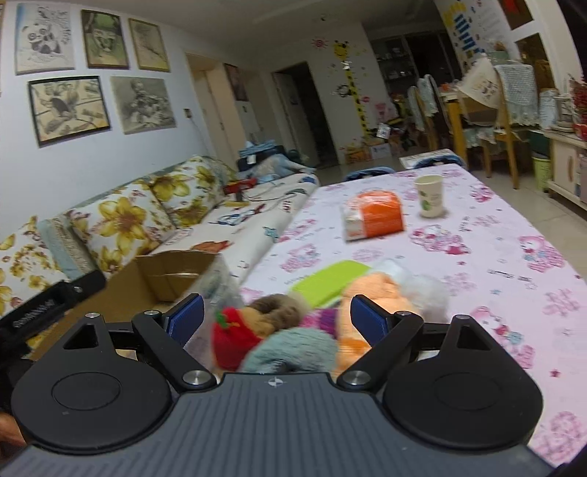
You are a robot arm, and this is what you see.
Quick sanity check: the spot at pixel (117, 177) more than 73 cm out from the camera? yes
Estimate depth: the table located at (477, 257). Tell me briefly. 31 cm.
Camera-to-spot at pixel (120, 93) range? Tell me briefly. 126 cm, roughly.
